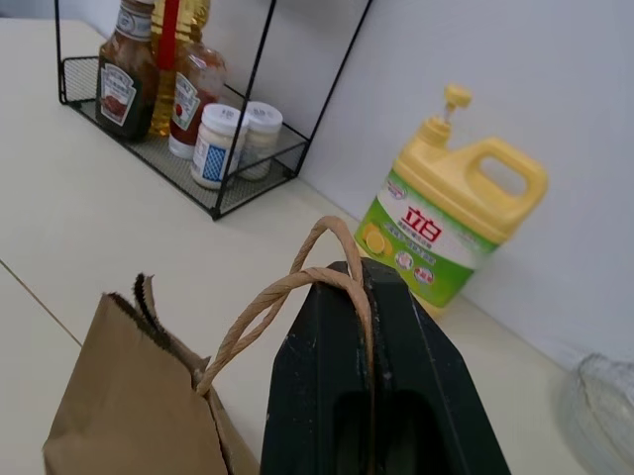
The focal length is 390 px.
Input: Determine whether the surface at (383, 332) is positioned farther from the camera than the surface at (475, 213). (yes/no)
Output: No.
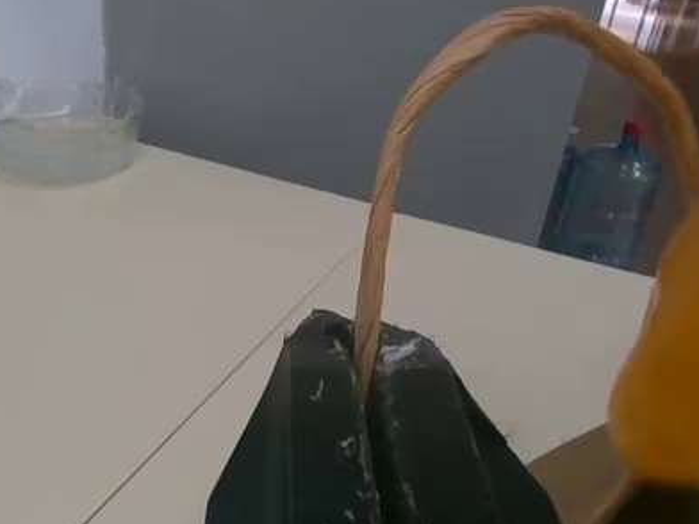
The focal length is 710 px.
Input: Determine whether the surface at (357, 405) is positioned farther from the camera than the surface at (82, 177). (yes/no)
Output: No.
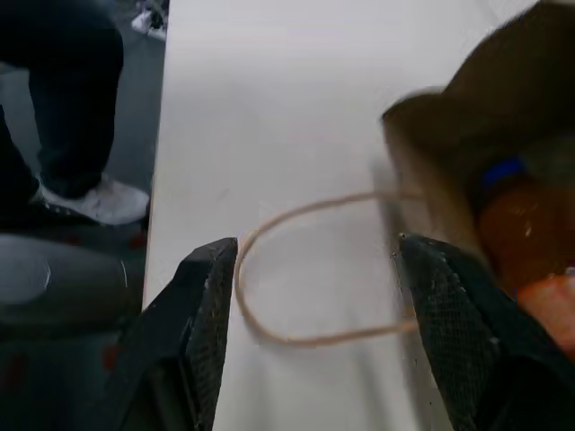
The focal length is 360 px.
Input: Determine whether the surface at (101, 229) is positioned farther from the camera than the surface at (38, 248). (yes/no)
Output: Yes.
